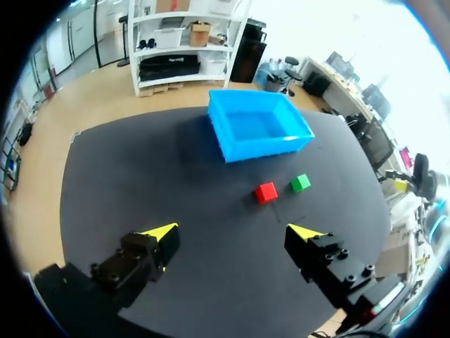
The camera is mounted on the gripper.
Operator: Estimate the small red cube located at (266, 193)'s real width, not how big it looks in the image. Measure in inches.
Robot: 1.5 inches
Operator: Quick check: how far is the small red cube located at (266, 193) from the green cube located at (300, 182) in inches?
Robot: 3.6 inches
